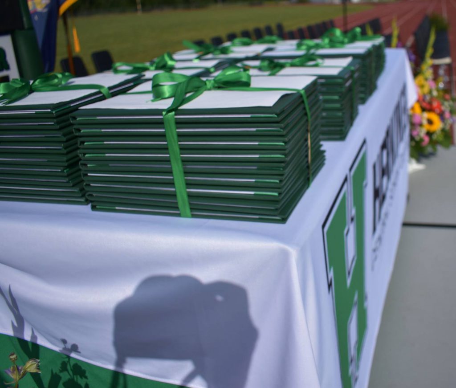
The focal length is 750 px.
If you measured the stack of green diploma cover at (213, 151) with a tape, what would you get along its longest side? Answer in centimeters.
Approximately 30.0 cm
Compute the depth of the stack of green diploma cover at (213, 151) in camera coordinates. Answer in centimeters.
Approximately 93.2 cm
